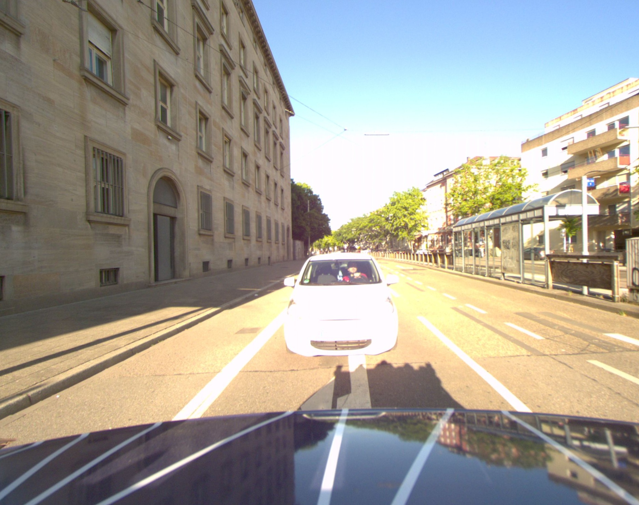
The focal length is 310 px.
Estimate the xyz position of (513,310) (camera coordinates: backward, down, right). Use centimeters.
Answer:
(-731, 144, 483)

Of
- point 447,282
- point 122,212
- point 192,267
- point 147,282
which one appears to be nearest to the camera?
point 122,212

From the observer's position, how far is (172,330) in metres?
6.79

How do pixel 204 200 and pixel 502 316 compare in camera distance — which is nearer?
pixel 502 316

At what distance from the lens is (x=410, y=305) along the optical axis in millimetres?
8633

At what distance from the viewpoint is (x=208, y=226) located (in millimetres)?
17186

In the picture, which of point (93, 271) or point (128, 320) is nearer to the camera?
point (128, 320)

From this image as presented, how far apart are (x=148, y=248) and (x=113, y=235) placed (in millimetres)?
1668

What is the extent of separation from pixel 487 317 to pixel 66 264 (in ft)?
35.4

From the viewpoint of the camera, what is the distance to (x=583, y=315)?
6.54 metres

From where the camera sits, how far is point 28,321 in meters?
7.48

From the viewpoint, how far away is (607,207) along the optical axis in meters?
29.8

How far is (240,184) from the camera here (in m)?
22.4

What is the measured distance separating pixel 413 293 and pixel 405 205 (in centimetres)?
5485

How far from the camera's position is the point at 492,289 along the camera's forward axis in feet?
35.6

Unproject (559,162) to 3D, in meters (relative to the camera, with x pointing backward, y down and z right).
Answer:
(-35.12, -10.85, 29.03)

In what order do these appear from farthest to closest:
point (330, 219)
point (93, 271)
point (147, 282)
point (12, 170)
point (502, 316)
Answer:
point (330, 219)
point (147, 282)
point (93, 271)
point (12, 170)
point (502, 316)

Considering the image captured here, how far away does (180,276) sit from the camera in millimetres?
14713

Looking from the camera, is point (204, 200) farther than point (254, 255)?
No

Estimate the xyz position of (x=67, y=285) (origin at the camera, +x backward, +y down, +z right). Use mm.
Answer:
(-8895, 895, -6647)

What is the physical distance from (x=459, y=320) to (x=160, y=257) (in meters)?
11.7

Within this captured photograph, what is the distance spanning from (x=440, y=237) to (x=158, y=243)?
194ft

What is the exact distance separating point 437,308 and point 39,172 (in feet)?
34.6
